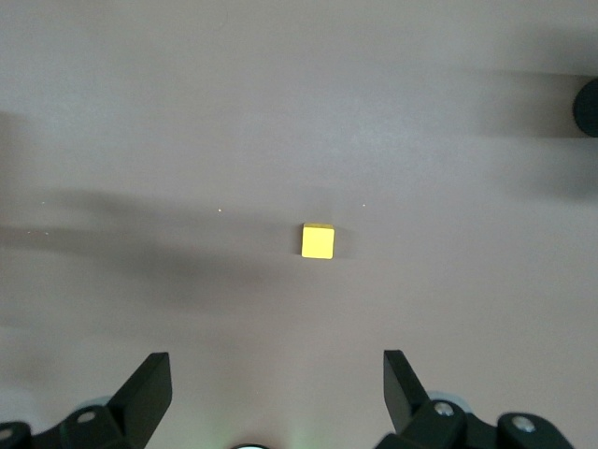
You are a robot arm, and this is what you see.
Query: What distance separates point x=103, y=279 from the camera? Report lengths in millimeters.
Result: 655 mm.
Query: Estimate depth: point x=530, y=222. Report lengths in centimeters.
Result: 61.1 cm.
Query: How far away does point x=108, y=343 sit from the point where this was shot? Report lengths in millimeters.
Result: 675 mm.
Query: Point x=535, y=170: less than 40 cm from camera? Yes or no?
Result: No.
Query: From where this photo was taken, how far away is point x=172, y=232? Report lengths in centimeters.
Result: 63.6 cm.
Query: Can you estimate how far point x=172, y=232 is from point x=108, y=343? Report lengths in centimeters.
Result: 25.3 cm.
